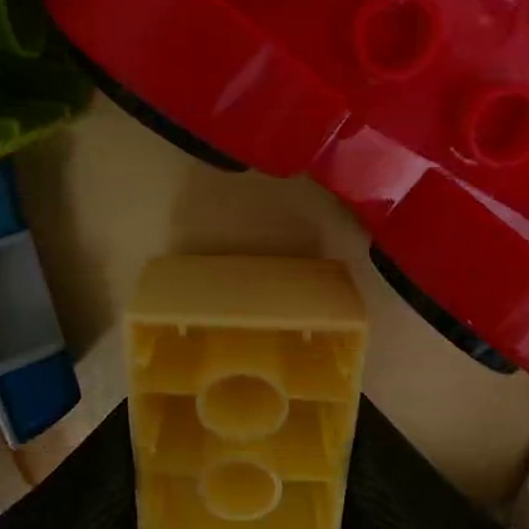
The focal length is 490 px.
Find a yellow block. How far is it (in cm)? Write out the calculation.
Location: (241, 429)
Opposite edges: (128, 391), (359, 391)
Span in the image = 359 − 128 = 231 px
Physical span ≈ 3.2 cm
Depth = focal length × physical span / span in the image = 490 × 3.2 / 231 = 6.8 cm
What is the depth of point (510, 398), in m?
0.10
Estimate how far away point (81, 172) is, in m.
0.08
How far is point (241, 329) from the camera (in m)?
0.07
